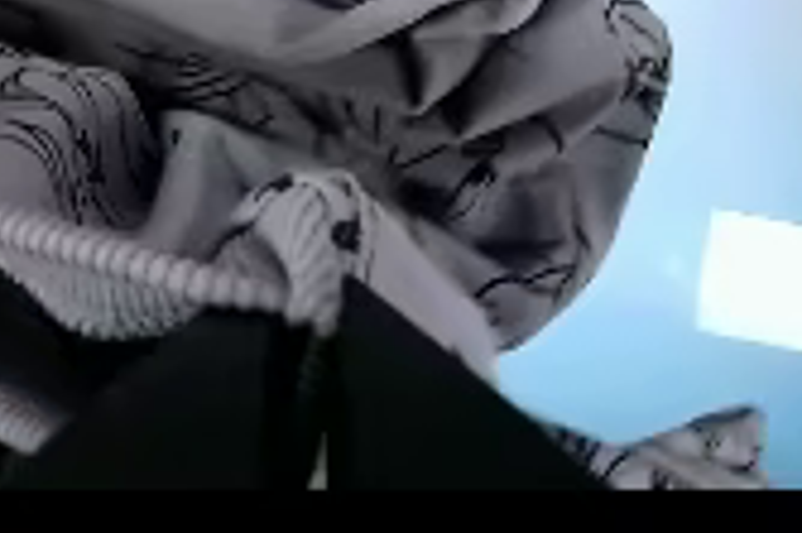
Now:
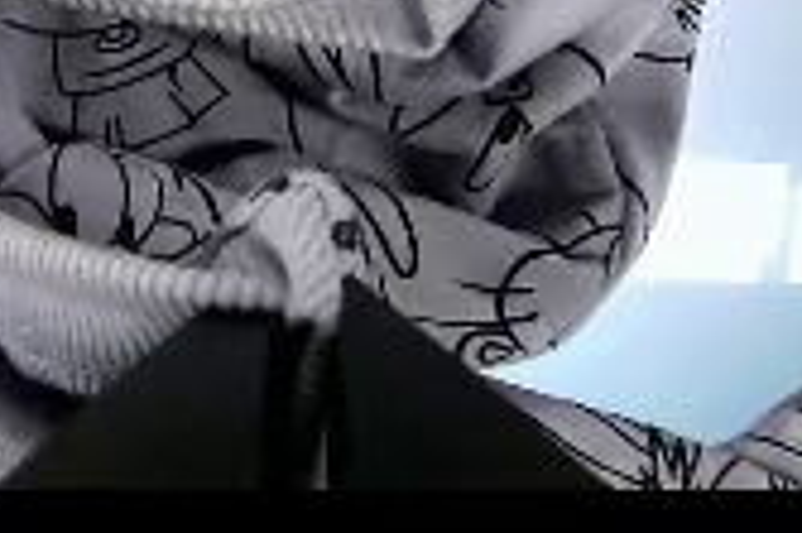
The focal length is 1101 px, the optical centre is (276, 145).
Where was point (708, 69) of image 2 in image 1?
[662, 150]
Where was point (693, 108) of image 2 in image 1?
[646, 180]
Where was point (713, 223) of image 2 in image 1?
[651, 275]
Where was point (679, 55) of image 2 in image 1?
[638, 137]
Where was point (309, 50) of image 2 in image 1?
[328, 95]
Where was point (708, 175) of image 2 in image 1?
[652, 236]
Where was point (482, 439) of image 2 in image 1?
on the gripper
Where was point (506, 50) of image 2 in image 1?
[481, 116]
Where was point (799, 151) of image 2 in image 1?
[733, 227]
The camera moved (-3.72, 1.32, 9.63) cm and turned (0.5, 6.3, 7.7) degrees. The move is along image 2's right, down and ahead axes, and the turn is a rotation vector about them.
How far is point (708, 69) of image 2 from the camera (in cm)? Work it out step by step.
In image 1: (662, 150)
Lens distortion: small
Without the rotation = (662, 150) rotated by (-0.5, -6.3, -7.7) degrees = (529, 117)
Disparity in x = 529 - 708 = -179 px
Pixels from centre = 529 - 276 = 253 px
Depth = (focal length * move right - pixels from centre * move ahead) / disparity = (1101 * (-3.72) - 253 * 9.63) / (-179) = (-4095.72 - 2436.39) / (-179) = -6532.11 / (-179) = 36.5 cm
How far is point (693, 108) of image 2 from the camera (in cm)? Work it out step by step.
In image 1: (646, 180)
Lens distortion: small
Without the rotation = (646, 180) rotated by (-0.5, -6.3, -7.7) degrees = (518, 148)
Disparity in x = 518 - 693 = -175 px
Pixels from centre = 518 - 276 = 242 px
Depth = (focal length * move right - pixels from centre * move ahead) / disparity = (1101 * (-3.72) - 242 * 9.63) / (-175) = (-4095.72 - 2330.46) / (-175) = -6426.18 / (-175) = 36.7 cm
